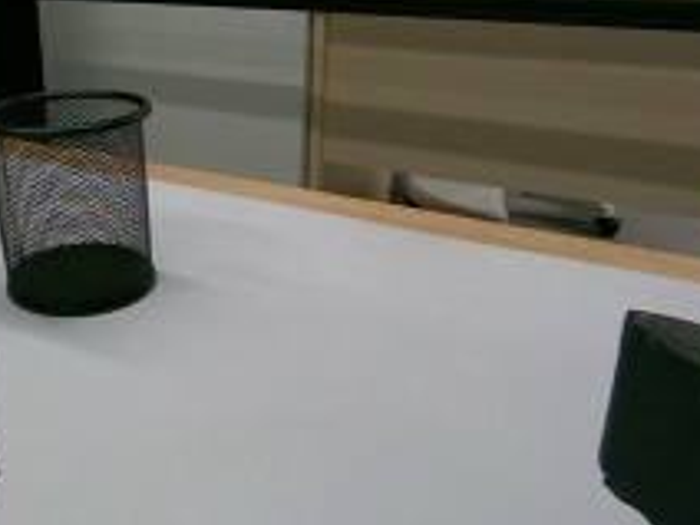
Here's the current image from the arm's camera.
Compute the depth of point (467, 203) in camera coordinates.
200.9 centimeters
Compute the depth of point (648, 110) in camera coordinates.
138.4 centimeters
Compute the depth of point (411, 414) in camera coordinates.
29.9 centimeters
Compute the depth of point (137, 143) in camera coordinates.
34.9 centimeters
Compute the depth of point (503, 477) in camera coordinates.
26.9 centimeters
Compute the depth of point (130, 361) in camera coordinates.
31.9 centimeters
